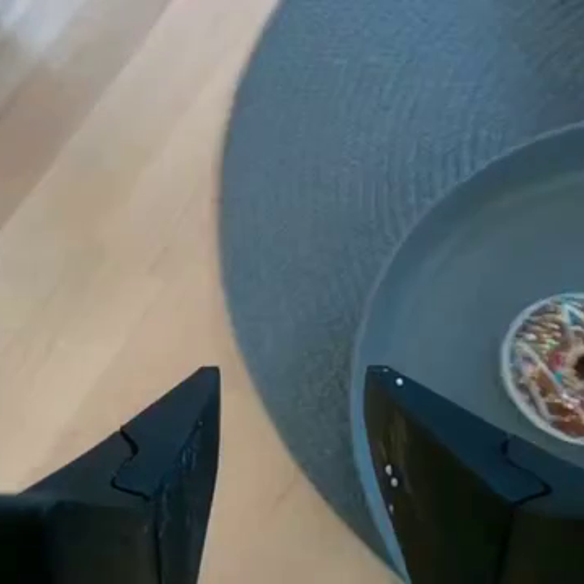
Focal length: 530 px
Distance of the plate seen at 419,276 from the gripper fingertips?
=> 10.7 cm
